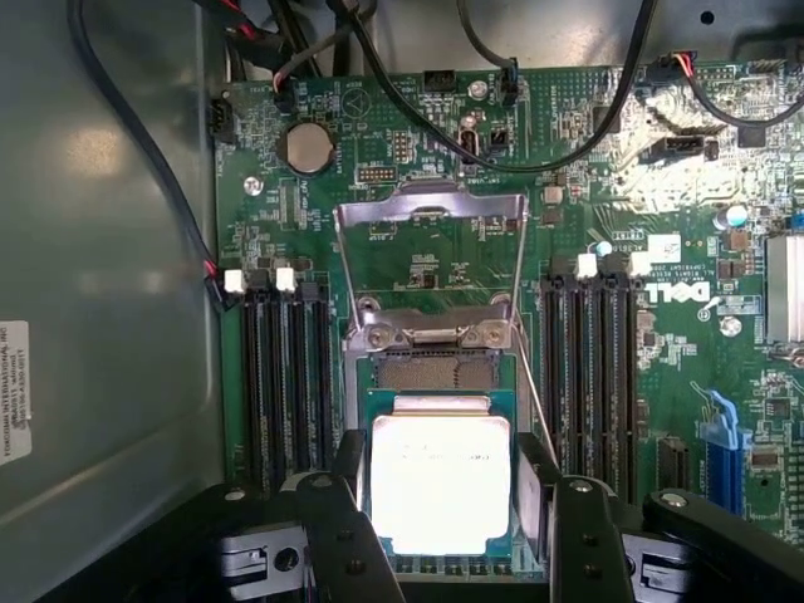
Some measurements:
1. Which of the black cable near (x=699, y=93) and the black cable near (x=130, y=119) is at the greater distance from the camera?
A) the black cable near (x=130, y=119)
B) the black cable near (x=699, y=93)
B
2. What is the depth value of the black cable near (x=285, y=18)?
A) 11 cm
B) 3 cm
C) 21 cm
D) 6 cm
C
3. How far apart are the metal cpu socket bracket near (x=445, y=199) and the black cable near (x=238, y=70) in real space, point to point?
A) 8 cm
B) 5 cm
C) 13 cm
C
